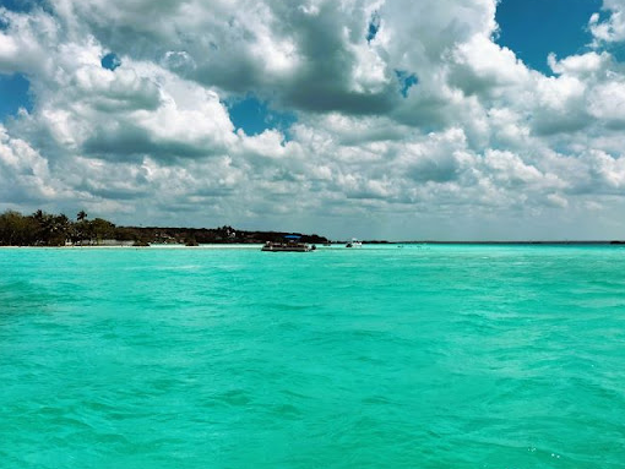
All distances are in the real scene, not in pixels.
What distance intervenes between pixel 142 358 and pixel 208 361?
102 inches

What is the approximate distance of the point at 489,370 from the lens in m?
17.1

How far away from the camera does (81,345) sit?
20823 millimetres

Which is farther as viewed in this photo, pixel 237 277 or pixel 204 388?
pixel 237 277

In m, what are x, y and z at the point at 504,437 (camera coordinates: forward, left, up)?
(10.84, -4.00, -4.26)

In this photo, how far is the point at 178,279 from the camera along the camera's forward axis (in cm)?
6079

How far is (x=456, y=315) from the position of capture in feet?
101

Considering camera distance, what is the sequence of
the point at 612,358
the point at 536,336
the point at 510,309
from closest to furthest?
the point at 612,358 < the point at 536,336 < the point at 510,309

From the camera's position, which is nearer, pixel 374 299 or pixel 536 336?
pixel 536 336

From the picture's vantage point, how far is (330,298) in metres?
40.6

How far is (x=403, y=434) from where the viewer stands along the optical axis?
1102 cm

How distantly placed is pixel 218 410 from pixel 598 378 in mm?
11675

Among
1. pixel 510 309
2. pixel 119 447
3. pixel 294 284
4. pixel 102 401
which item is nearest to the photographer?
pixel 119 447

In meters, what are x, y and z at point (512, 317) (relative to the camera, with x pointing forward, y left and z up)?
(30.05, -11.62, -4.86)

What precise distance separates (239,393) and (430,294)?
105 feet

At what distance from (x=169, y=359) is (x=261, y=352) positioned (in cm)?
361

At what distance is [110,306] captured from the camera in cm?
3417

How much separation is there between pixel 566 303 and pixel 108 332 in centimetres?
3089

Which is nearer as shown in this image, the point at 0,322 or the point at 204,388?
the point at 204,388

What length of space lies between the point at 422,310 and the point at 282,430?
23.4m

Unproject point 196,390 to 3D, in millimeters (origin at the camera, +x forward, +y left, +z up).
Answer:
(14493, 3333, -4473)

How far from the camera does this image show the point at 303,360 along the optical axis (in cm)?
1867

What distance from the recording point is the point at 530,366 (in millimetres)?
17662
